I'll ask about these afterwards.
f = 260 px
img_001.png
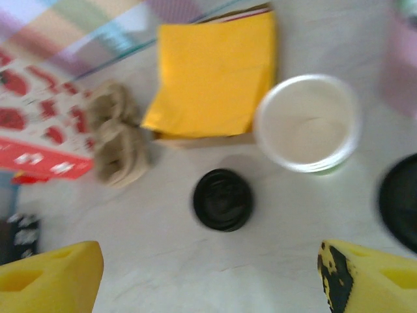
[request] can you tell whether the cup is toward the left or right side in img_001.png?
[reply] right
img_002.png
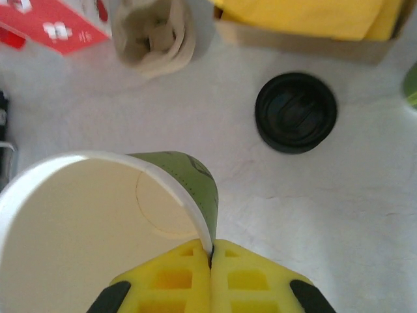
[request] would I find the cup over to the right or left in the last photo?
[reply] left
